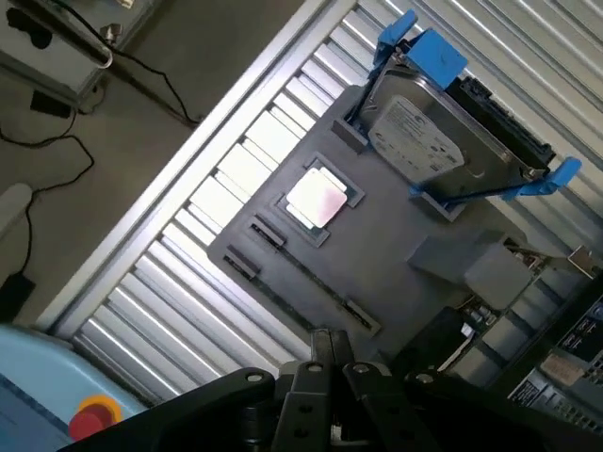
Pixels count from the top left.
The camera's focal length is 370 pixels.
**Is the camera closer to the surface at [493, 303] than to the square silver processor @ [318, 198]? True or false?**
True

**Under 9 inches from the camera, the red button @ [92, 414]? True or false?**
False

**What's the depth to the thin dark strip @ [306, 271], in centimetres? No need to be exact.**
34

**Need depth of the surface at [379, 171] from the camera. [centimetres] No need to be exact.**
33

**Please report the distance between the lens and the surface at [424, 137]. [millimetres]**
235

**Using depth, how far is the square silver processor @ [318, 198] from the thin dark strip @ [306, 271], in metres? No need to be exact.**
0.07

